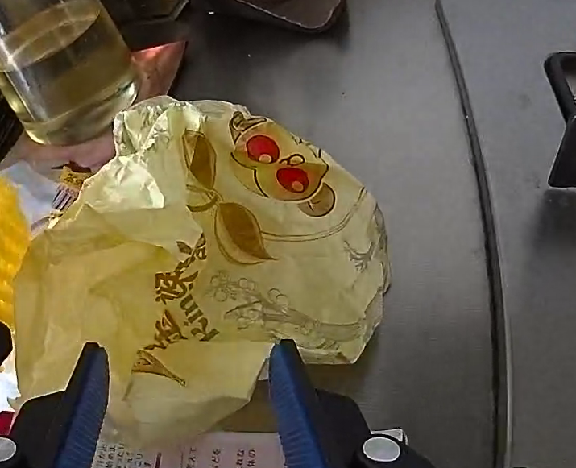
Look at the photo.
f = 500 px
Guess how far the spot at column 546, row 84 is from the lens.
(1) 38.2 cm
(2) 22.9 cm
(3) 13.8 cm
2
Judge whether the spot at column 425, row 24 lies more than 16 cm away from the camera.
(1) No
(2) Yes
2
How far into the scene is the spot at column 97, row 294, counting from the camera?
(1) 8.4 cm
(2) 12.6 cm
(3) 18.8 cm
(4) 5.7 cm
2
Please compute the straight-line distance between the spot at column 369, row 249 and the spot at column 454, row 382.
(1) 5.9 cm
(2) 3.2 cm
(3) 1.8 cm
1
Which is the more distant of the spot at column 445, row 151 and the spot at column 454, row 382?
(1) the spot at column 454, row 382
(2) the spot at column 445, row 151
2
